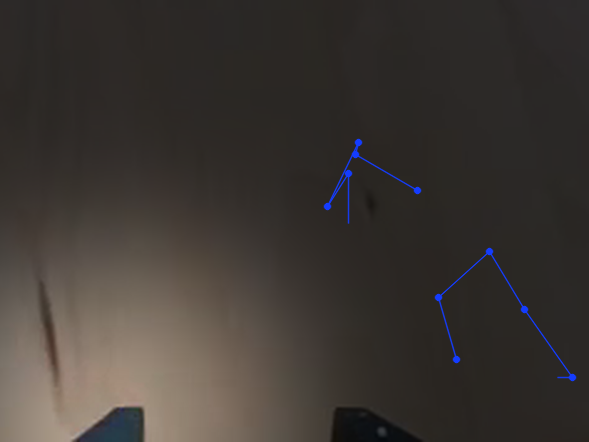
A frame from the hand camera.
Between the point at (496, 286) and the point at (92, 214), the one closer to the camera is the point at (92, 214).
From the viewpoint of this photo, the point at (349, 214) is 21 cm away.
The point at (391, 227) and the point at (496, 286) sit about 3 cm from each other.
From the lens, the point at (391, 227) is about 22 cm away.
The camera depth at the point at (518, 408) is 22 cm.
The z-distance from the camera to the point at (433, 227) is 22 cm.
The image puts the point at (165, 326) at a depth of 20 cm.
